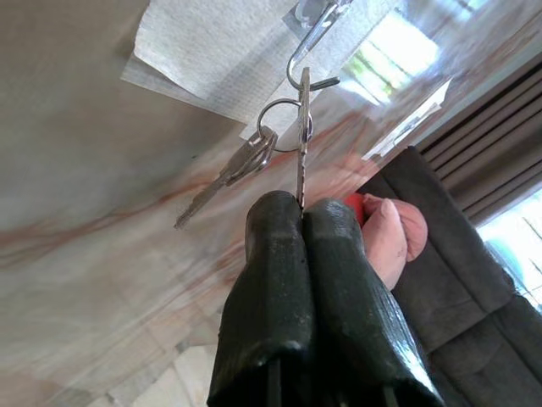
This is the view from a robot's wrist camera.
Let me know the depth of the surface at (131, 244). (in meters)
about 0.154 meters
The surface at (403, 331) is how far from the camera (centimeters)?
about 6.1 centimeters
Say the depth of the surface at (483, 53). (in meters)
about 0.349 meters
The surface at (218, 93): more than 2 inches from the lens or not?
yes
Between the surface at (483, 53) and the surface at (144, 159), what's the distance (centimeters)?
about 37.7 centimeters
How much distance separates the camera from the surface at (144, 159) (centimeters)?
about 10.9 centimeters
